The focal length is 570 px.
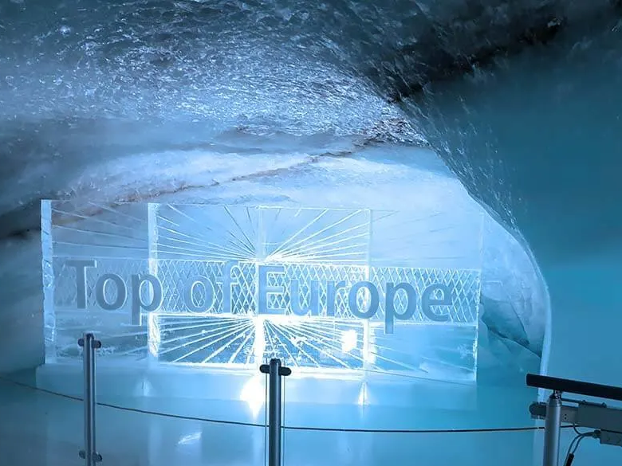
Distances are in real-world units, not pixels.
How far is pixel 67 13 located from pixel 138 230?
7.55ft

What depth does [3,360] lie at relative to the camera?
4324 mm

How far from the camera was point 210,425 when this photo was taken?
10.6 ft

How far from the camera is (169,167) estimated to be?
3816mm

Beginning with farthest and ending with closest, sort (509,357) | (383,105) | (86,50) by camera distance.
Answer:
(509,357)
(383,105)
(86,50)

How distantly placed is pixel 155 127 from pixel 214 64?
3.34 ft

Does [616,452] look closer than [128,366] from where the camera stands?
Yes

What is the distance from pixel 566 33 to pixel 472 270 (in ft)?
7.62

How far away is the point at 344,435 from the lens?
10.3 feet

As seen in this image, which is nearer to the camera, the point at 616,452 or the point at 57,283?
the point at 616,452

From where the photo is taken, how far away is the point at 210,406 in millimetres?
3725

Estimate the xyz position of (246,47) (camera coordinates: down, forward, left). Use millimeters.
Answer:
(-710, 2200, 248)

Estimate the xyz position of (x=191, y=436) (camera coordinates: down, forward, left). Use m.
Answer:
(1.09, 3.09, 0.64)

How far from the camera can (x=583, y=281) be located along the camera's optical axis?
2376 millimetres

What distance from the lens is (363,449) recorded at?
296 cm

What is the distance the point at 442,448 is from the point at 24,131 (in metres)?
2.91

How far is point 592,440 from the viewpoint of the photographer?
253 cm

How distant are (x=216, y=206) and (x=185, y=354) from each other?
1.09 metres

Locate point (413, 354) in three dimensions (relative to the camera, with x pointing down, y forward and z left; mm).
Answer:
(837, 3950, -708)

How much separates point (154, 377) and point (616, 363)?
305cm

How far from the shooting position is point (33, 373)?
13.9 ft

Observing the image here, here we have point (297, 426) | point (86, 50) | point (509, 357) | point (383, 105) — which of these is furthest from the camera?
point (509, 357)
